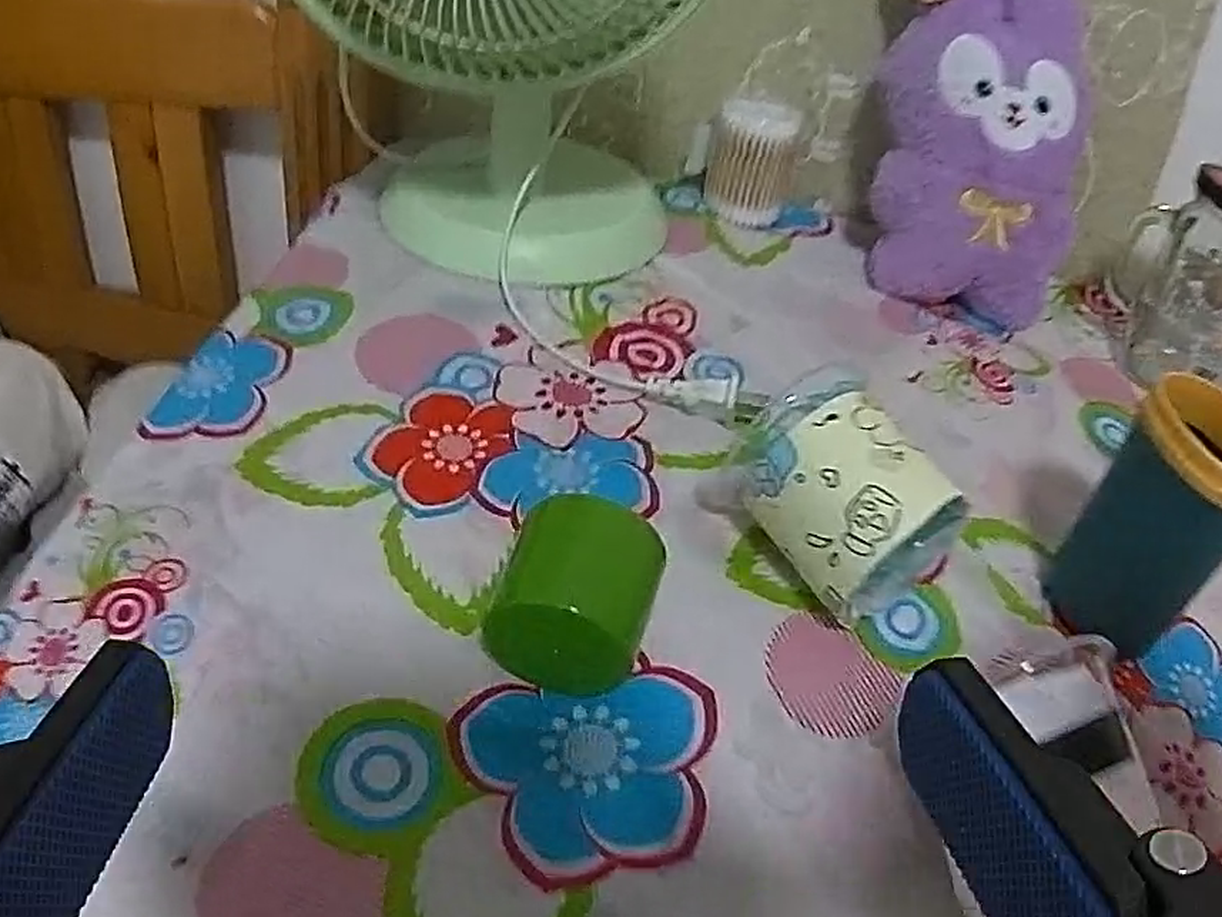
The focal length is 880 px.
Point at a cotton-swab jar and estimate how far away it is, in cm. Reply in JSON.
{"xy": [753, 140], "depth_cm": 52.0}
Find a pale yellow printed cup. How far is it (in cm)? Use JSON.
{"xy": [850, 511], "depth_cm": 28.5}
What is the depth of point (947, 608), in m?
0.321
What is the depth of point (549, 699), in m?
0.282
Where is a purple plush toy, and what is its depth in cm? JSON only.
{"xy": [986, 147], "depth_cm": 44.2}
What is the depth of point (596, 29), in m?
0.371
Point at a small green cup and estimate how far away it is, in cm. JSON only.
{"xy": [575, 596], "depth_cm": 25.9}
